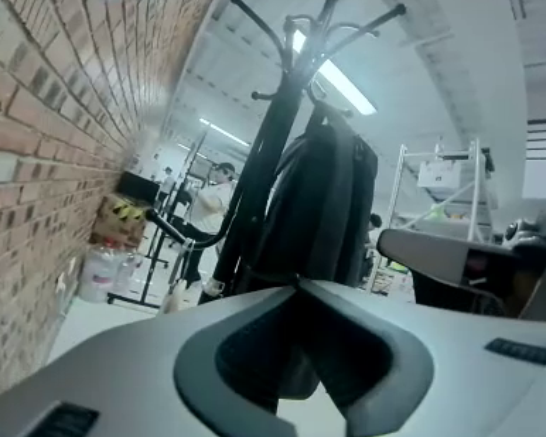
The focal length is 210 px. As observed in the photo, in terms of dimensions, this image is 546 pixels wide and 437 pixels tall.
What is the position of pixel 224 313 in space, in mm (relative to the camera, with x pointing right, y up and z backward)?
(-20, -38, -84)

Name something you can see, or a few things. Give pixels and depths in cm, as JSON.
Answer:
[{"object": "bag", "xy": [320, 202], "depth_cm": 26.2}]

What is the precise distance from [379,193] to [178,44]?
340.6 centimetres

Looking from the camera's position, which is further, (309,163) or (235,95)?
(235,95)

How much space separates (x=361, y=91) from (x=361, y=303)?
79.24 inches

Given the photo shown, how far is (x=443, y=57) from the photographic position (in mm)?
1144

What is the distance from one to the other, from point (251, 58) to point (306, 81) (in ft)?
7.334

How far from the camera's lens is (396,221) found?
1.421 metres

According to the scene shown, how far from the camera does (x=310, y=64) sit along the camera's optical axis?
0.336 metres

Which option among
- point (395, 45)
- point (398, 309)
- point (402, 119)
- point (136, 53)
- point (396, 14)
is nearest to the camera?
point (398, 309)

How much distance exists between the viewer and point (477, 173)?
0.944 meters

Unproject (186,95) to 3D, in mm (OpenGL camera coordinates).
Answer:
(-1535, 2044, -3155)

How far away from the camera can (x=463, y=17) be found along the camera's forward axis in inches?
25.47

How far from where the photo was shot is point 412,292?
116.6cm

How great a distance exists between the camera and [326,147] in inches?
10.57

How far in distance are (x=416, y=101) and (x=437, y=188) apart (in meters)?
1.152

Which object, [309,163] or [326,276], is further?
[309,163]

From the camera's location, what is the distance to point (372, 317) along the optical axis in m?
0.073
